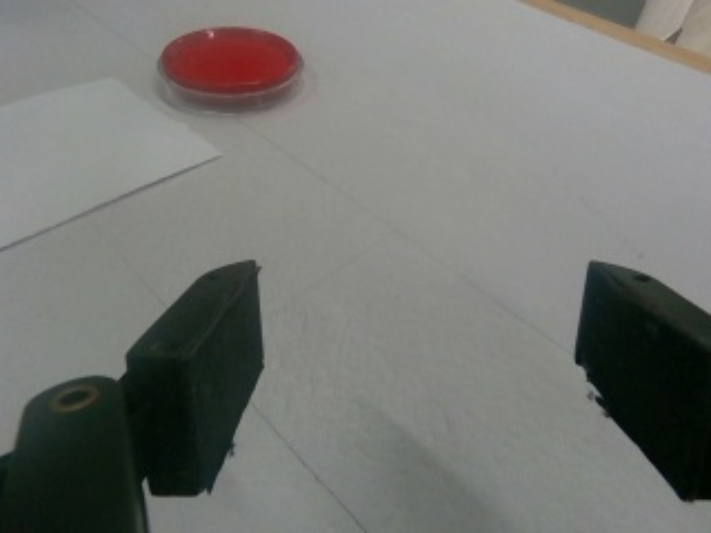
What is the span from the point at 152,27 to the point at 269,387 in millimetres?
287

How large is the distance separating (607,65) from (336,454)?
1.113 feet

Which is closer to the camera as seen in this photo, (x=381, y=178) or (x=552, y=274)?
(x=552, y=274)

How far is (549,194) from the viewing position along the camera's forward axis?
230 millimetres

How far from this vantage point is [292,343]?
165 millimetres

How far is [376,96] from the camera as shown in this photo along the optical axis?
0.929 ft

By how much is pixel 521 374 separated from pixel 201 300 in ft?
0.38

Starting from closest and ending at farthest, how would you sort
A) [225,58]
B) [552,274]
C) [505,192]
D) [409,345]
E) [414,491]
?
[414,491]
[409,345]
[552,274]
[505,192]
[225,58]

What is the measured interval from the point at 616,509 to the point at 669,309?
0.09 m

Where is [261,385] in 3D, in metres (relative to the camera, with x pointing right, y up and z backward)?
(-0.029, -0.037, -0.152)

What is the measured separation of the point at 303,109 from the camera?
0.27 m

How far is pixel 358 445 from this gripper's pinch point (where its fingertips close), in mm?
54

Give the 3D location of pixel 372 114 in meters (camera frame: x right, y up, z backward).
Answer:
(0.010, 0.085, -0.270)

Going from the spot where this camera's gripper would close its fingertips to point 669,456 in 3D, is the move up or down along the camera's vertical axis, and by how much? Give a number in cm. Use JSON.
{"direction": "down", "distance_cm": 2.1}

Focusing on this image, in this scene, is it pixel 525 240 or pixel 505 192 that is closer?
pixel 525 240

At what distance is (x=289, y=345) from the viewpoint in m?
0.16

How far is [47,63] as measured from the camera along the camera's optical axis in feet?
0.94

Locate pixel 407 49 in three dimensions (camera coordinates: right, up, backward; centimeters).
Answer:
(3.6, 14.9, -33.0)

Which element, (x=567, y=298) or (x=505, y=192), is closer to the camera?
(x=567, y=298)

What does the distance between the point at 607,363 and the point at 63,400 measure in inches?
3.52

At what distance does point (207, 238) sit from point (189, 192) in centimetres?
3.2

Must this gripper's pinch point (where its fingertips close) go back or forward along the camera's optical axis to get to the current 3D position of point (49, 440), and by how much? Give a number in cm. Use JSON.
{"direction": "back", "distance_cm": 5.5}

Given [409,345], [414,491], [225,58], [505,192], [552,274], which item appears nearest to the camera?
[414,491]

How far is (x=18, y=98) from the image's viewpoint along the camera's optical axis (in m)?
0.26

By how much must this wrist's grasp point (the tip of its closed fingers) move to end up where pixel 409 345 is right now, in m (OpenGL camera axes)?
(0.005, -0.019, -0.055)

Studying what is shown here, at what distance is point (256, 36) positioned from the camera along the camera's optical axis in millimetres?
293

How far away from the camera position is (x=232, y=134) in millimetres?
247
